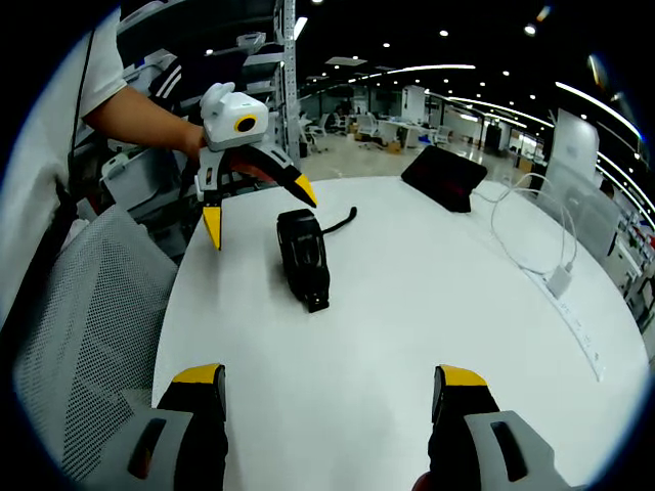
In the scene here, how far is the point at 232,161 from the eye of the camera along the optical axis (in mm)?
256

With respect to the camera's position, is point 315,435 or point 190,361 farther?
point 190,361

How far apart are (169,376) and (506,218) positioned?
737mm

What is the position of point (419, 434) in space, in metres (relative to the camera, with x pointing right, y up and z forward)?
(0.076, -0.150, 0.129)

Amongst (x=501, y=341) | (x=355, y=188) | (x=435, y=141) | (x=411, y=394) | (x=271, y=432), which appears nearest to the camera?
(x=271, y=432)

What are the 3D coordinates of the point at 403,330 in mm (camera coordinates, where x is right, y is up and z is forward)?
(78, -76, 215)

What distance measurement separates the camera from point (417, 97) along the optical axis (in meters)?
4.031

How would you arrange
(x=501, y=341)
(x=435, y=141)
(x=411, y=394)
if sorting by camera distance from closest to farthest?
(x=411, y=394)
(x=501, y=341)
(x=435, y=141)

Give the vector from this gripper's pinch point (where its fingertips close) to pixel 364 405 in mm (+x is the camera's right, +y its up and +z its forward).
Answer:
(25, -65, 30)

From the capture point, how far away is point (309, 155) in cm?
346.5

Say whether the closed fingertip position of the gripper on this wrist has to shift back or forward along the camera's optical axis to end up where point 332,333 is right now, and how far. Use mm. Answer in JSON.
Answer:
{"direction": "forward", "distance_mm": 90}

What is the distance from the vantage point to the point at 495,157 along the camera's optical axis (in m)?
3.584

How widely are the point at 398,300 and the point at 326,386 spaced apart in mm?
131

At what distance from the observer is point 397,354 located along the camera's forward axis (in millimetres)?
194

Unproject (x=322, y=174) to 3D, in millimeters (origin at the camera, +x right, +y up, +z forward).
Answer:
(-103, 1112, 2669)

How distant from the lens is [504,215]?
0.444 m

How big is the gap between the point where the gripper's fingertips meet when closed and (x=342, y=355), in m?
0.077

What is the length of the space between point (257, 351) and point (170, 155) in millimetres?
1344

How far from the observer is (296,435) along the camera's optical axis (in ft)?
0.440

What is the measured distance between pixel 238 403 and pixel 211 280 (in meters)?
0.181

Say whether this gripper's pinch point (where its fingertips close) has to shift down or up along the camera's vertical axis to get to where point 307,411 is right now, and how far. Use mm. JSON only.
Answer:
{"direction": "down", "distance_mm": 68}

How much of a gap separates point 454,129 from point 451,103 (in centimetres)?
75.5

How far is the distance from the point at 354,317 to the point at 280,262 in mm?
136

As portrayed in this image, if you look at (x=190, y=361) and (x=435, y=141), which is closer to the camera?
(x=190, y=361)

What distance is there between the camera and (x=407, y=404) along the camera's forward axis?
0.502ft

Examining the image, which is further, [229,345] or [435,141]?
[435,141]

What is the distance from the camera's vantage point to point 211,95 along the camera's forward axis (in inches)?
6.52
